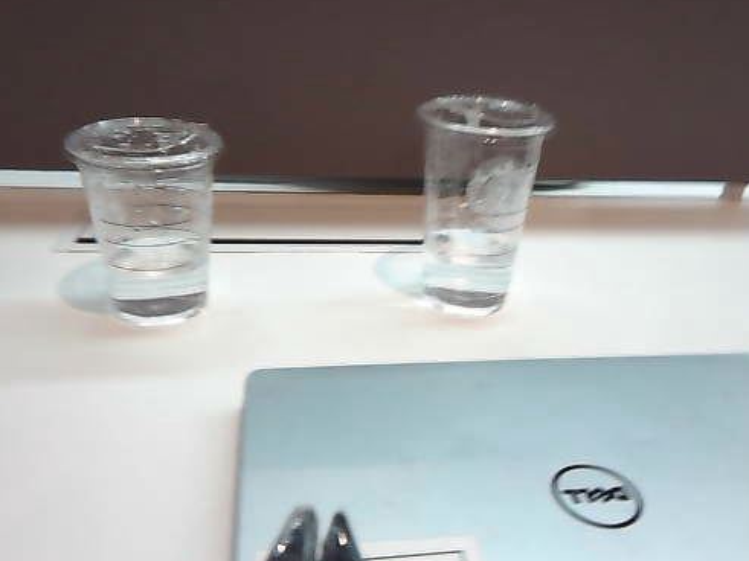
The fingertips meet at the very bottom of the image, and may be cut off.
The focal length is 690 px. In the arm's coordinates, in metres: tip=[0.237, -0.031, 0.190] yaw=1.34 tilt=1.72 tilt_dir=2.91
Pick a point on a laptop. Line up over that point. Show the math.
Laptop: pixel (530, 477)
Going straight down, the gripper lands: below the picture
Offset right in the picture ≈ 0.082 m
Offset up in the picture ≈ 0.198 m
Picture right, in the arm's axes = (cos(yaw), sin(yaw)) = (cos(1.34), sin(1.34)) = (0.229, 0.973)
Picture up, in the arm's axes = (-sin(yaw), cos(yaw)) = (-0.973, 0.229)
Move = offset right × picture right + offset up × picture up = 0.082 × (0.229, 0.973) + 0.198 × (-0.973, 0.229) = (-0.174, 0.125) m
New position = tip + move = (0.237, -0.031) + (-0.174, 0.125) = (0.063, 0.094) m
Length of the move = √((-0.174)² + 0.125²) = 0.214 m
Already lined up (within 0.02 m)? 0.214 ≥ 0.02, so no
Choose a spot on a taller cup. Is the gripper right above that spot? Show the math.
Taller cup: pixel (482, 201)
Going straight down, the gripper lands: below the picture
Offset right in the picture ≈ 0.073 m
Offset up in the picture ≈ 0.380 m
Picture right, in the arm's axes = (cos(yaw), sin(yaw)) = (cos(1.34), sin(1.34)) = (0.229, 0.973)
Picture up, in the arm's axes = (-sin(yaw), cos(yaw)) = (-0.973, 0.229)
Move = offset right × picture right + offset up × picture up = 0.073 × (0.229, 0.973) + 0.380 × (-0.973, 0.229) = (-0.353, 0.158) m
New position = tip + move = (0.237, -0.031) + (-0.353, 0.158) = (-0.116, 0.127) m
Length of the move = √((-0.353)² + 0.158²) = 0.387 m
Lined up (within 0.02 m)? 0.387 ≥ 0.02, so no
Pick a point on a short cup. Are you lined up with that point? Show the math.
Short cup: pixel (145, 218)
Going straight down, the gripper lands: below the picture
Offset right in the picture ≈ -0.145 m
Offset up in the picture ≈ 0.344 m
Picture right, in the arm's axes = (cos(yaw), sin(yaw)) = (cos(1.34), sin(1.34)) = (0.229, 0.973)
Picture up, in the arm's axes = (-sin(yaw), cos(yaw)) = (-0.973, 0.229)
Move = offset right × picture right + offset up × picture up = -0.145 × (0.229, 0.973) + 0.344 × (-0.973, 0.229) = (-0.368, -0.062) m
New position = tip + move = (0.237, -0.031) + (-0.368, -0.062) = (-0.131, -0.093) m
Length of the move = √((-0.368)² + (-0.062)²) = 0.373 m
Lined up (within 0.02 m)? 0.373 ≥ 0.02, so no
